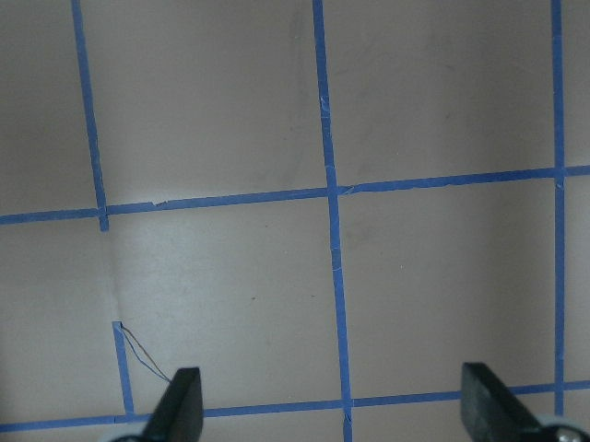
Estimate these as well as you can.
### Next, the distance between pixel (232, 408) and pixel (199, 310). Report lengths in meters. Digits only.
0.121

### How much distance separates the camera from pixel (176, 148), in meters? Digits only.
0.448

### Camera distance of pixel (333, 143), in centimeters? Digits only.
44.5

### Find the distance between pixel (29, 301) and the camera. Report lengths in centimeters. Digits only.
47.1

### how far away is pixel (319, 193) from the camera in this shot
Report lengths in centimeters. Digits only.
45.3

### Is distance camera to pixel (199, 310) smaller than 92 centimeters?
Yes

